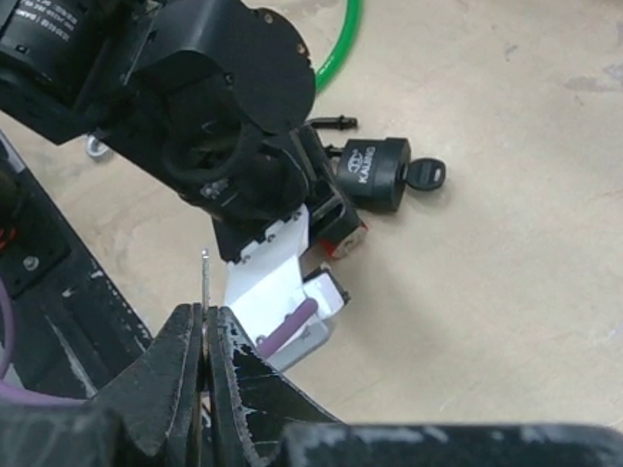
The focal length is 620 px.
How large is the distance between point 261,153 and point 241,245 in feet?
0.197

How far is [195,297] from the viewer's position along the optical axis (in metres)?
0.496

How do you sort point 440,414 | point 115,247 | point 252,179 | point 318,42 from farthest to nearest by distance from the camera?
1. point 318,42
2. point 115,247
3. point 440,414
4. point 252,179

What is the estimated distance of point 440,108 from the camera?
1.698 feet

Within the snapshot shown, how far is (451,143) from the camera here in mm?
501

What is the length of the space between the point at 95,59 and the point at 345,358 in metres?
0.272

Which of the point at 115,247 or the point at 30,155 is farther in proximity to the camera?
the point at 30,155

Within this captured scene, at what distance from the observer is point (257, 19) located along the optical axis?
0.258m

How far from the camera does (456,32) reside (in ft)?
1.797

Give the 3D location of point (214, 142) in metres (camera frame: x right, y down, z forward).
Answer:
(-0.045, -0.041, 0.280)

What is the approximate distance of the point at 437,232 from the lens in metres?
0.472

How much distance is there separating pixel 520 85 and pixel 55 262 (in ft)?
1.369

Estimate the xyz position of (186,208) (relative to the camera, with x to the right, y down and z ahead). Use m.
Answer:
(-0.110, -0.022, 0.535)

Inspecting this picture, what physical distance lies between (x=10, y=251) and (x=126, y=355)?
16.9cm

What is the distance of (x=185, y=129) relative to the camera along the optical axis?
0.922 feet

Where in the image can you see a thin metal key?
(205, 278)

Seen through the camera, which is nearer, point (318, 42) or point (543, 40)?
point (543, 40)

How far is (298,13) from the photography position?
604mm
